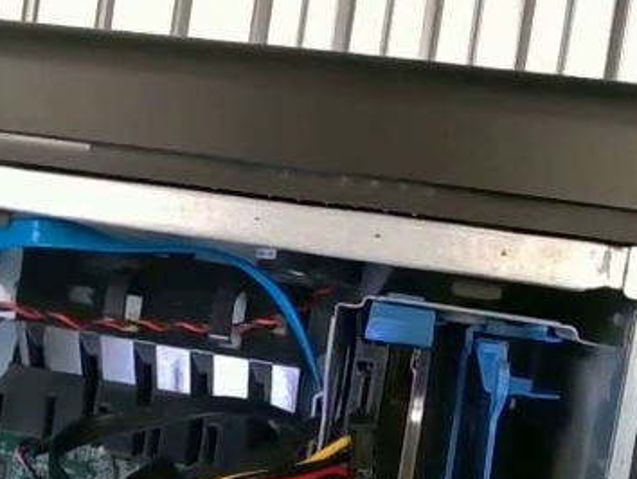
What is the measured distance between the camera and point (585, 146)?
158 millimetres

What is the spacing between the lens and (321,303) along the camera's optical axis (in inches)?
9.03

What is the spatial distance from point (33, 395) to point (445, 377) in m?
0.150

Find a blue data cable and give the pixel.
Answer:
[152, 253]

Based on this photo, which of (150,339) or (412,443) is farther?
(150,339)

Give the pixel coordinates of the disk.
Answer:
(411, 424)

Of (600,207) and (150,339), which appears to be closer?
(600,207)

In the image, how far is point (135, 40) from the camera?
178mm

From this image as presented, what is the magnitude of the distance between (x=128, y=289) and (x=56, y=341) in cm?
4.0

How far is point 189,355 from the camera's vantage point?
0.787 feet

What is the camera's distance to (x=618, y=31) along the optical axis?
13.15 inches

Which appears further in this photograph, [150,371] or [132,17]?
[132,17]

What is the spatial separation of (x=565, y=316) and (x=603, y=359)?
16 millimetres

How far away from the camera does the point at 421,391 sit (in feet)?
0.593

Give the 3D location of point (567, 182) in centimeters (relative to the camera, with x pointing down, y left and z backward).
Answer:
(-1.2, -5.4, -15.7)

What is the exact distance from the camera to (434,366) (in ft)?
0.618

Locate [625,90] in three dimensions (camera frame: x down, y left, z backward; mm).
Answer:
(-33, -68, -163)

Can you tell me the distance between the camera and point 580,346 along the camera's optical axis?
0.193m

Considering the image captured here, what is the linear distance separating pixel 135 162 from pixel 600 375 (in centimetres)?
12.9
